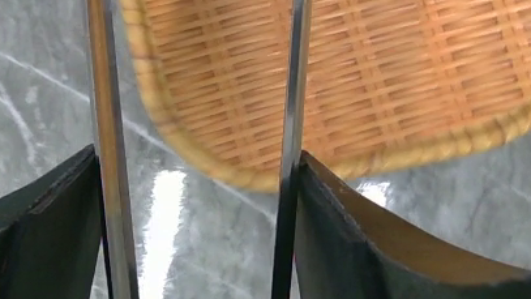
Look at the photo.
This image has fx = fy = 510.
TCP approach offset of the woven orange tray at (x=450, y=35) = 8.8 cm
sideways offset of the woven orange tray at (x=450, y=35) from fingertips = Right 11.0 cm
